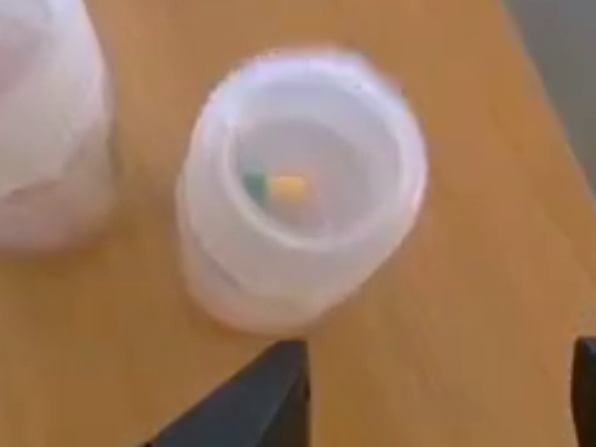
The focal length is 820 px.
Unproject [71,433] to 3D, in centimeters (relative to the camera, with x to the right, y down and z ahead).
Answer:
(-4.1, 3.8, 15.3)

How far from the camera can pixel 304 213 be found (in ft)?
0.37

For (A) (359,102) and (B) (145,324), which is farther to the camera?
(B) (145,324)

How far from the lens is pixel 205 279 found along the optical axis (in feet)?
0.49

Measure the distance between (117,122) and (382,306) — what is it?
2.55 inches

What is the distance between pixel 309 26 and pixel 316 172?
0.07 metres

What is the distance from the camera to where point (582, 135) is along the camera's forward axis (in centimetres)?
132.8

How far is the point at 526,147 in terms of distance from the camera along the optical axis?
0.18 metres

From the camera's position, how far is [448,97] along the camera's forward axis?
0.18 meters

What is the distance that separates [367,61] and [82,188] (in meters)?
0.07

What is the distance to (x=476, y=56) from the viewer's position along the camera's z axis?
0.601 feet

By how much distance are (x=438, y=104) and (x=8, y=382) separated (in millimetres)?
103

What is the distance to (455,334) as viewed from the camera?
167mm

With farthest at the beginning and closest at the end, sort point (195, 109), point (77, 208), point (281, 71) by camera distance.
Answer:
point (195, 109) → point (77, 208) → point (281, 71)

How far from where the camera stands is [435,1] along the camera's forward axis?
0.18m

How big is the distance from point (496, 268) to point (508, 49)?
5.2 centimetres

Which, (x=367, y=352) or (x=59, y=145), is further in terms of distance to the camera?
(x=367, y=352)

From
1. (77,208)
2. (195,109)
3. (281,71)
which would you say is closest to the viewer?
(281,71)

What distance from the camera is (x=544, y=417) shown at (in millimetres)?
166

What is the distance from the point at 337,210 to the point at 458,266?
0.07 metres

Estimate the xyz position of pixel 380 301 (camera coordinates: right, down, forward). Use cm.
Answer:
(1.7, 1.6, 16.7)

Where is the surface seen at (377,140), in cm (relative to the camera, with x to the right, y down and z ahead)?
(1.1, -1.2, 11.3)
